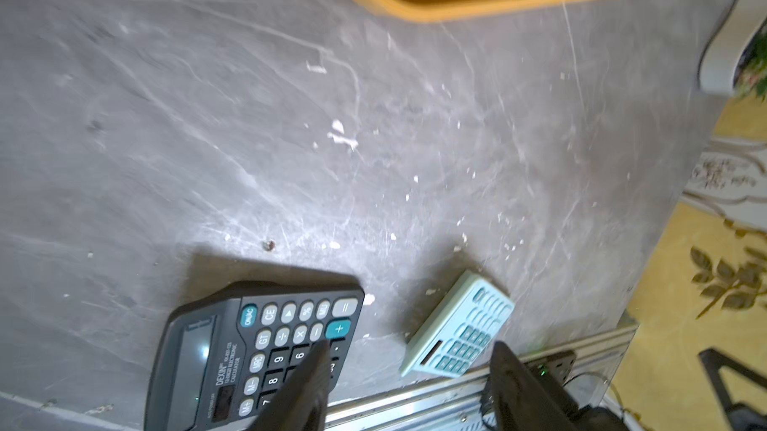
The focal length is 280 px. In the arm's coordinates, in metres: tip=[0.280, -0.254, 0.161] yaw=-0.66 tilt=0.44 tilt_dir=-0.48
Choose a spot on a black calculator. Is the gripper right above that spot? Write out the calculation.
Black calculator: pixel (237, 340)
Spot straight below the gripper: (323, 192)
Error right in the picture: about -0.078 m
Error up in the picture: about -0.089 m
Picture right, in the arm's axes = (cos(yaw), sin(yaw)) = (cos(-0.66), sin(-0.66)) = (0.790, -0.613)
Picture up, in the arm's axes = (-sin(yaw), cos(yaw)) = (0.613, 0.790)
Move = error right * picture right + error up * picture up = -0.078 * (0.790, -0.613) + (-0.089) * (0.613, 0.790) = (-0.116, -0.022) m
Goal = tip + move = (0.280, -0.254) + (-0.116, -0.022) = (0.164, -0.276) m
Distance to move = sqrt((-0.116)^2 + (-0.022)^2) = 0.118 m
Lined up (within 0.02 m)? 0.118 >= 0.02, so no
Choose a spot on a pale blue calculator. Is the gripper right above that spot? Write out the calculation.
Pale blue calculator: pixel (472, 312)
Spot straight below the gripper: (323, 192)
Error right in the picture: about 0.142 m
Error up in the picture: about -0.150 m
Picture right, in the arm's axes = (cos(yaw), sin(yaw)) = (cos(-0.66), sin(-0.66)) = (0.790, -0.613)
Picture up, in the arm's axes = (-sin(yaw), cos(yaw)) = (0.613, 0.790)
Move = error right * picture right + error up * picture up = 0.142 * (0.790, -0.613) + (-0.150) * (0.613, 0.790) = (0.020, -0.206) m
Goal = tip + move = (0.280, -0.254) + (0.020, -0.206) = (0.300, -0.460) m
Distance to move = sqrt(0.020^2 + (-0.206)^2) = 0.207 m
Lined up (within 0.02 m)? 0.207 >= 0.02, so no
